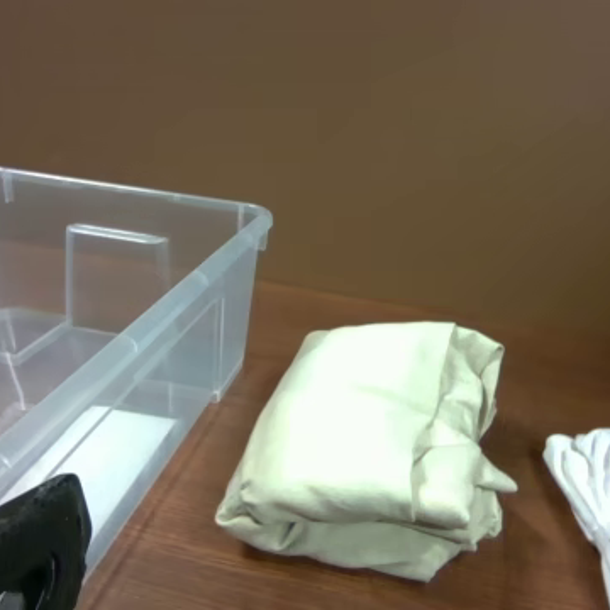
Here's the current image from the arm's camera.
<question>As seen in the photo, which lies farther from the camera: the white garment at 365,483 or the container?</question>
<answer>The container.</answer>
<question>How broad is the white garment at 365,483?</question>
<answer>14.4 cm.</answer>
